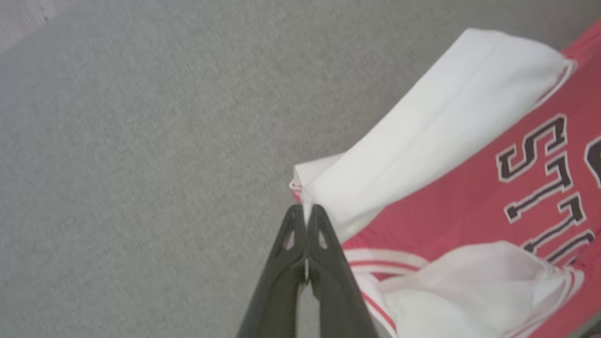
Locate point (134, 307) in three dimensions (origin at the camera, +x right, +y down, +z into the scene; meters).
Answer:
(-0.125, 0.104, 0.202)

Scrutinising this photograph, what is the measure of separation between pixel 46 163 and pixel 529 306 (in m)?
0.374

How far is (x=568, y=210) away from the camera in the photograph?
0.664 ft

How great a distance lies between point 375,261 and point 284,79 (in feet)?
0.490

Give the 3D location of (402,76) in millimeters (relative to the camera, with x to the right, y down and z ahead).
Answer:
(77, -69, 214)

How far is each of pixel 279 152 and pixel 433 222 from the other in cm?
12.2

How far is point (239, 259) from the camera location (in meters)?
0.202

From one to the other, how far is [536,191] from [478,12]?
0.146m

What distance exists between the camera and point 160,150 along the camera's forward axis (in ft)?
0.710

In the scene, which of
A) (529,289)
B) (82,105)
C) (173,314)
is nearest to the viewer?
(529,289)

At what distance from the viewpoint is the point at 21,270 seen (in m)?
0.213

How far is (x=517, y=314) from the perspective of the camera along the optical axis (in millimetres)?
170

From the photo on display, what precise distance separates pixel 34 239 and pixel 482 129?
1.037ft

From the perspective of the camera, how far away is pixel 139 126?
0.221 m

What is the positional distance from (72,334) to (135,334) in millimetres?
53

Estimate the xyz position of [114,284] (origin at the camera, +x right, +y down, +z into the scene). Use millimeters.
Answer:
(-141, 87, 205)

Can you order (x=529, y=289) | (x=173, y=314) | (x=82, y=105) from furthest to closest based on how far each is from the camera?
(x=82, y=105) → (x=173, y=314) → (x=529, y=289)

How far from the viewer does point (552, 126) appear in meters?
0.207

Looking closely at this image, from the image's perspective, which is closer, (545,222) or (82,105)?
(545,222)

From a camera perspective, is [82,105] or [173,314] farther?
[82,105]

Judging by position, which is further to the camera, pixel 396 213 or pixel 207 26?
pixel 207 26

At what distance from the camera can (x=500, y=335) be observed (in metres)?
0.175

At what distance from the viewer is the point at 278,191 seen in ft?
0.677
